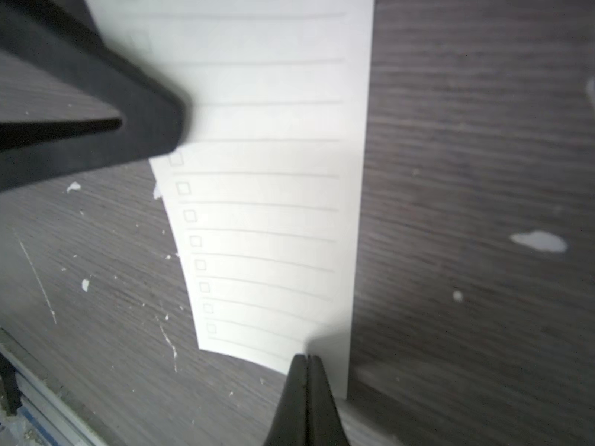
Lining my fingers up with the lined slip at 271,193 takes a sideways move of 1.5 cm left.
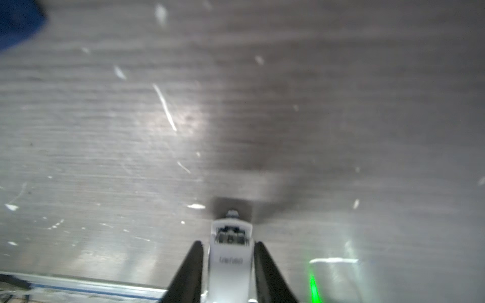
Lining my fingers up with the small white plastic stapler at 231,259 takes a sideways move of 0.2 cm left.
